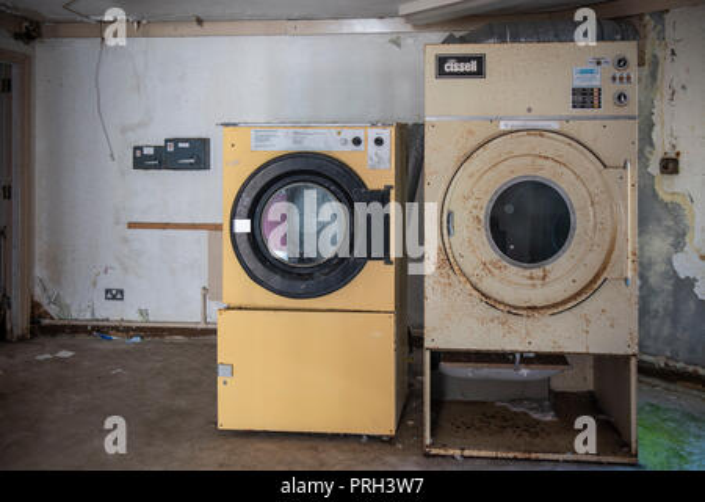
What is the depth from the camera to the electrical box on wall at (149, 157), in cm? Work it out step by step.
Opposite edges: (132, 157), (163, 157)
Physical span parallel to the image plane ~ 23.9 cm
Span in pixels = 163 - 132 = 31 px
Focal length ~ 560 px
Depth = focal length * physical span / span in pixels = 560 * 23.9 / 31 = 431.7 cm
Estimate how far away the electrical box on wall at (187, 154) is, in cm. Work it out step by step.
Opposite edges: (163, 154), (210, 154)
Physical span parallel to the image plane ~ 36.0 cm
Span in pixels = 210 - 163 = 47 px
Depth = focal length * physical span / span in pixels = 560 * 36.0 / 47 = 428.9 cm
